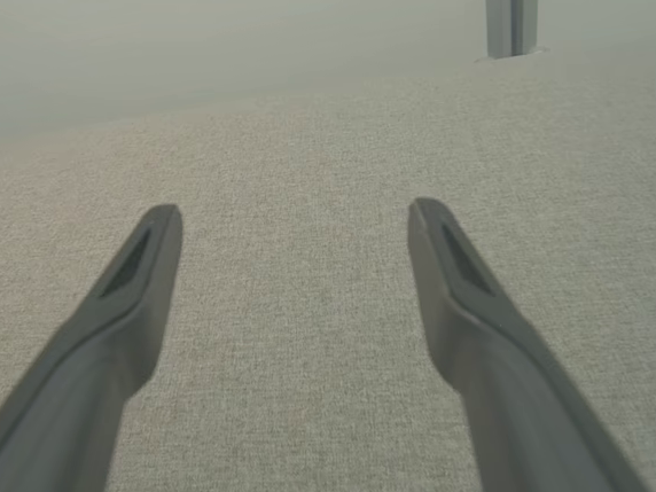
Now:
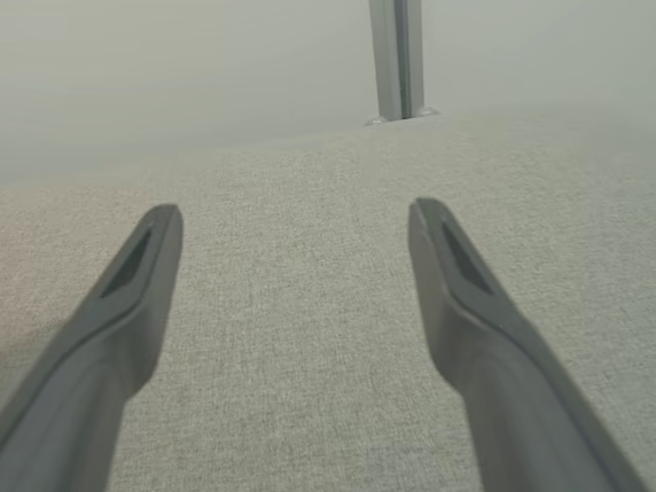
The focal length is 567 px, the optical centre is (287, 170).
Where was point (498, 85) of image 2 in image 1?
[619, 21]
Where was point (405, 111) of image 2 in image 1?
[515, 48]
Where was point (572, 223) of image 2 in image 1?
out of view
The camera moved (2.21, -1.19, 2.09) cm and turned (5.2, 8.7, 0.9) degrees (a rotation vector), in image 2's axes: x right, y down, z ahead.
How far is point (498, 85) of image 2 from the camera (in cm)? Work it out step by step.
In image 1: (619, 21)
Lens distortion: small
Corrected for the turn = (619, 21) rotated by (-5.2, -8.7, -0.9) degrees = (505, 79)
Shift in x = 505 - 498 = 7 px, too small to triangulate
Depth by eye ~ 78.4 cm
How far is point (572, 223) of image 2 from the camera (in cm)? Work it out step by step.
In image 1: out of view, so can't triangulate
Depth by eye ~ 31.7 cm
